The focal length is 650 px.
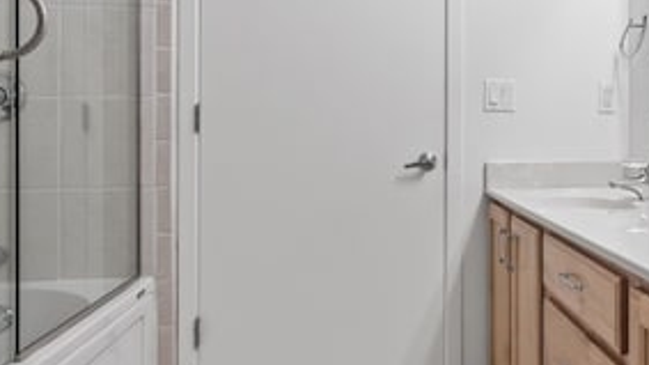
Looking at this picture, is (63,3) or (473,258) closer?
(63,3)

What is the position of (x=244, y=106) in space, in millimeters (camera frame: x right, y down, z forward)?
(-244, -252, 2220)

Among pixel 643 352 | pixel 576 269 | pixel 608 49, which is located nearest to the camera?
pixel 643 352

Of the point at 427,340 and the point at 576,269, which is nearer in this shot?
the point at 576,269

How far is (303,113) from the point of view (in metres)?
2.21

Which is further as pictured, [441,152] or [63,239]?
[441,152]

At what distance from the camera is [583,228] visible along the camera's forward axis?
1.29 m

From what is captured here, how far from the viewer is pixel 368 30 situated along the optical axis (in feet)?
7.16

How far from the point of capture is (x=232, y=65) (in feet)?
7.26

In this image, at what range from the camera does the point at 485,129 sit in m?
2.19

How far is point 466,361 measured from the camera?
2247mm

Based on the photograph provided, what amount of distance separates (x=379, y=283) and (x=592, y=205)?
2.53ft

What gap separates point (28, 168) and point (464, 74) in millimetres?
1285

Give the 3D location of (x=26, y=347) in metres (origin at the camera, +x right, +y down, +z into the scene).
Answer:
(-0.61, 0.34, 1.57)

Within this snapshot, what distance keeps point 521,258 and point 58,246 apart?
1.19 m

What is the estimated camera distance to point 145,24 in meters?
2.19

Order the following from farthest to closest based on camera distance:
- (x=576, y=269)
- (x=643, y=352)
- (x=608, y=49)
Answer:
(x=608, y=49) > (x=576, y=269) > (x=643, y=352)

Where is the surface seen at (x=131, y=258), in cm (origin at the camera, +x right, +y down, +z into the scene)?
(-56, 22, 219)

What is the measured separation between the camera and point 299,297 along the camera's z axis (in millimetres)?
2261

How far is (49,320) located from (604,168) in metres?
1.70

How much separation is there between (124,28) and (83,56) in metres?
0.24

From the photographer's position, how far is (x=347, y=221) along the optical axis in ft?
7.34

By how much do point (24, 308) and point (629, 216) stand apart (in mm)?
1385
